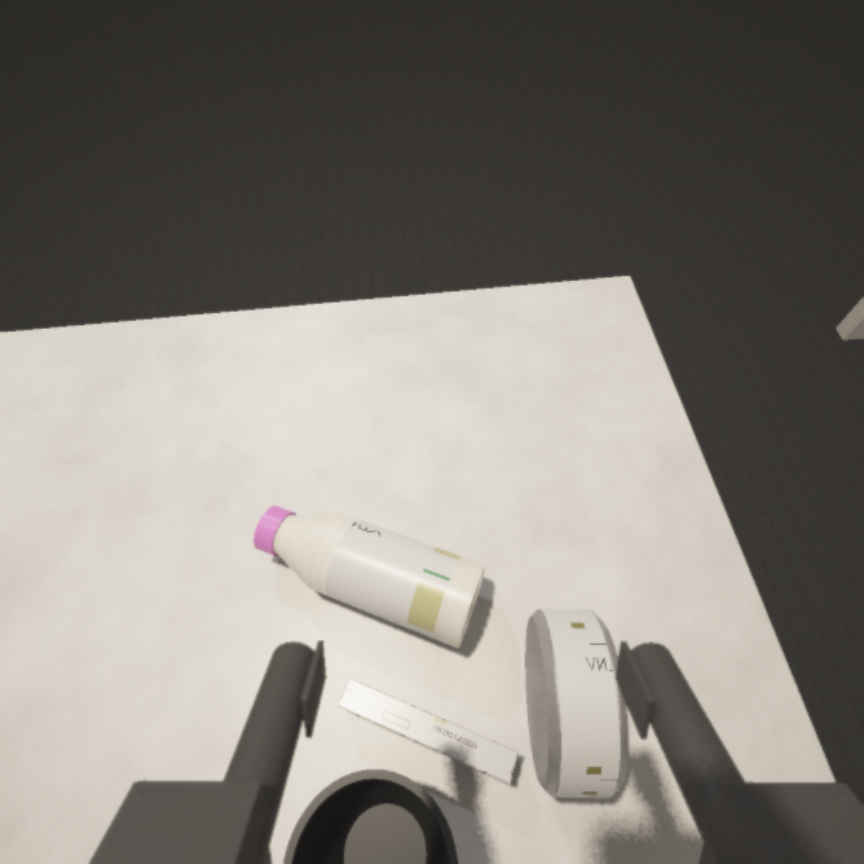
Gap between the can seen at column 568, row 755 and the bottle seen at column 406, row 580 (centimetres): 3.2
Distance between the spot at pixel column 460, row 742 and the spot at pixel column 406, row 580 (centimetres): 8.7
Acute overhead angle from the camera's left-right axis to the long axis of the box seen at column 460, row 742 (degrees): 21
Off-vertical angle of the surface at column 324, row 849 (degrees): 15
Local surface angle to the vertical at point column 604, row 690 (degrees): 89
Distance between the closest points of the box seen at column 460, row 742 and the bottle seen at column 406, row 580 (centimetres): 3.6
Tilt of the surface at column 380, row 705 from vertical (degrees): 90
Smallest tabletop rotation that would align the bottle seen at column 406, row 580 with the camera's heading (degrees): 65
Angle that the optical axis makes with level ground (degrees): 58
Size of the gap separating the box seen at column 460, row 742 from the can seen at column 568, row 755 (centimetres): 0.8
